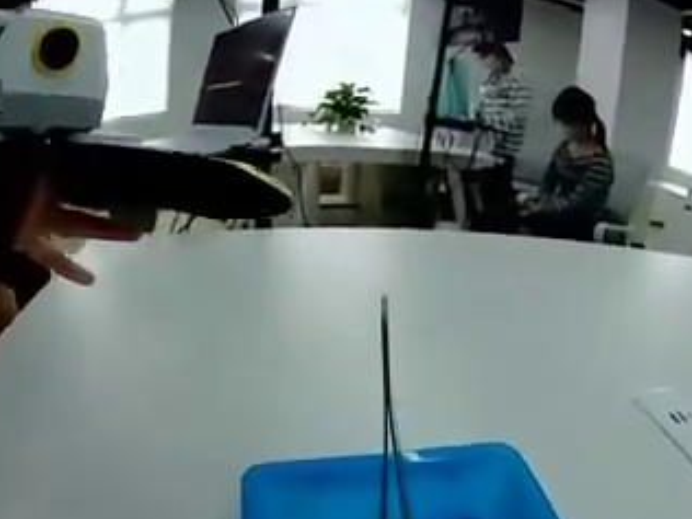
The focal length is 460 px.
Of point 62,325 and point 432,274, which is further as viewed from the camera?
point 432,274

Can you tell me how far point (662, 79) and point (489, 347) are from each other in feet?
13.87

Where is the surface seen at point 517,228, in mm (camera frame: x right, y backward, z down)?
(765, -1994, -161)

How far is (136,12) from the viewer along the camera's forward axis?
368.8 cm

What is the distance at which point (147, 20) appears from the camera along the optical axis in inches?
147.32

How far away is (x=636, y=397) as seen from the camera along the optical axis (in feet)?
1.01

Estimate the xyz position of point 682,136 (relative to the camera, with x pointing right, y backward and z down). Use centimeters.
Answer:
(338.2, -381.9, -152.4)

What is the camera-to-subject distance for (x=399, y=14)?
12.746ft

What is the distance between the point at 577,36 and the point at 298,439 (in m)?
4.88

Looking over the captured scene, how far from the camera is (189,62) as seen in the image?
12.893ft

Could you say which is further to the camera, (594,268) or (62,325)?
(594,268)

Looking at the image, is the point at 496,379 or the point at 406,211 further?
the point at 406,211

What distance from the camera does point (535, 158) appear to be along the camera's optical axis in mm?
3743

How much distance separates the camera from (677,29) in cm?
303.2

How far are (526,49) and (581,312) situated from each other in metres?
4.28

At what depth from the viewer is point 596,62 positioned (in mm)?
3456

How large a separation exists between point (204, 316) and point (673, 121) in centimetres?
445.0
